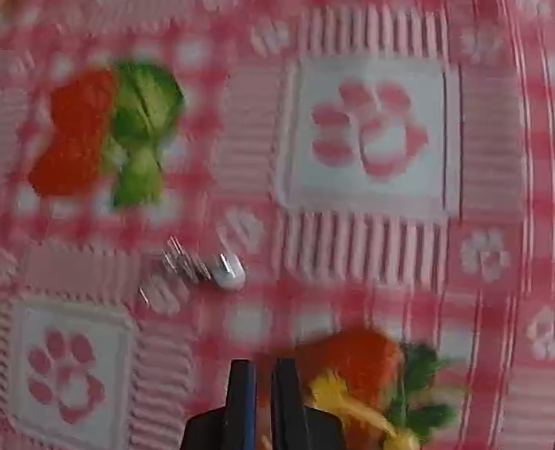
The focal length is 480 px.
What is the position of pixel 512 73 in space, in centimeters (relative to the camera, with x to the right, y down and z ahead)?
(10.3, -6.7, 18.3)

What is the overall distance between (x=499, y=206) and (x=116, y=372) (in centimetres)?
17.5

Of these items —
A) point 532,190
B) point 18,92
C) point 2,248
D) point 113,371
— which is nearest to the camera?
point 532,190

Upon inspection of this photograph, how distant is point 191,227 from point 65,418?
4.32 inches

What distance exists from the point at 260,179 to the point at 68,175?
0.101 metres

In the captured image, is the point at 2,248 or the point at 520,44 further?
the point at 2,248

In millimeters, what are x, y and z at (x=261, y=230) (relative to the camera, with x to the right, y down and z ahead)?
(-7, 2, 193)

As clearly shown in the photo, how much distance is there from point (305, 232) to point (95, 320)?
102 mm

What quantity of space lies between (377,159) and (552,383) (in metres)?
0.114

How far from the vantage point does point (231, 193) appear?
199mm

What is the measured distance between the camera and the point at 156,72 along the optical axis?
0.731 feet

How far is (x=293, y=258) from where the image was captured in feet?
0.613

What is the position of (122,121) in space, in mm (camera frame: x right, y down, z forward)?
(-75, -52, 221)

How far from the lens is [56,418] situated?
196 millimetres

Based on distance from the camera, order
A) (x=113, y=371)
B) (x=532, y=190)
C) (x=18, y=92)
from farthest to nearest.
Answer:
(x=18, y=92)
(x=113, y=371)
(x=532, y=190)

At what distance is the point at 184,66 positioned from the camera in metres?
0.220

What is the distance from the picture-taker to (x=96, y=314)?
0.201m

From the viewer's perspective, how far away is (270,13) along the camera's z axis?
21.6 cm

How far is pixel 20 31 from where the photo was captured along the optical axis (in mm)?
259

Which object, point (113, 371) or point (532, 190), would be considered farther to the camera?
point (113, 371)

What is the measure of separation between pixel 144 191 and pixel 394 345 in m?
0.126

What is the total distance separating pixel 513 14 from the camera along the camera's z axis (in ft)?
0.617

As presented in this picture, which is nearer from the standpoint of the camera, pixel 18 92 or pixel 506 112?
pixel 506 112
